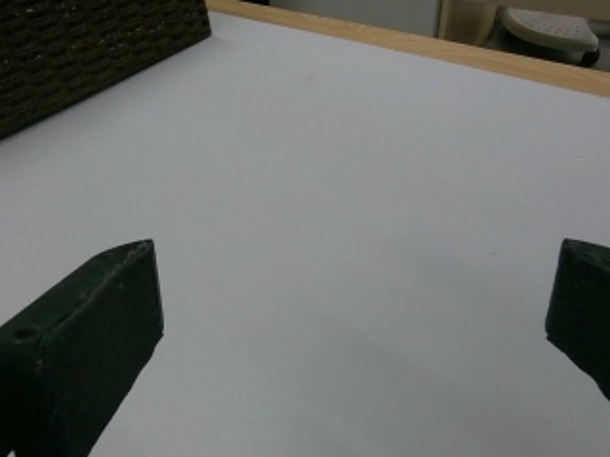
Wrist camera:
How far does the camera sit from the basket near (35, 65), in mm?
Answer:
377 millimetres from the camera.
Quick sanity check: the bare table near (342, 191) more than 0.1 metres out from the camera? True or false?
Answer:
True
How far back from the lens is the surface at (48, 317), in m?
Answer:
0.065 metres from the camera.
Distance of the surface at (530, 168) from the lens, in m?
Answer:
It's roughly 0.295 metres from the lens.
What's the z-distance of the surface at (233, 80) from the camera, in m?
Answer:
The surface at (233, 80) sits about 0.429 metres away.
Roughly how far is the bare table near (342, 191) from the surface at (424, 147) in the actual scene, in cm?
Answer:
It comes to 8.1 centimetres.
